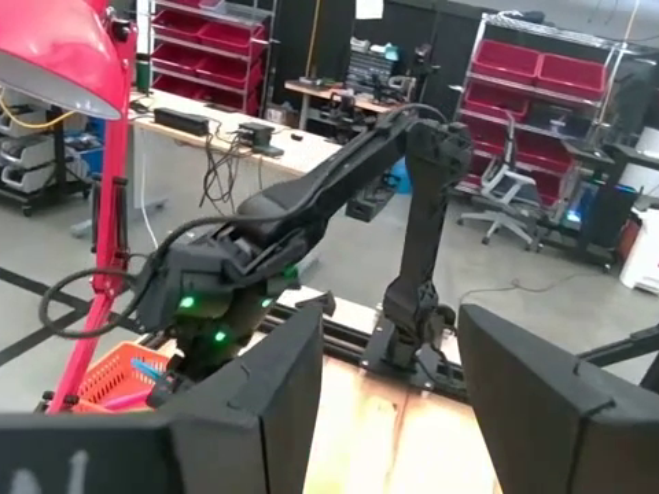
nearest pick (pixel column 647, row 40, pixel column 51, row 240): pixel column 51, row 240
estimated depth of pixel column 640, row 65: 13.6 ft
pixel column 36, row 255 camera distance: 8.0 ft
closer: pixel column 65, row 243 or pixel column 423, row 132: pixel column 423, row 132
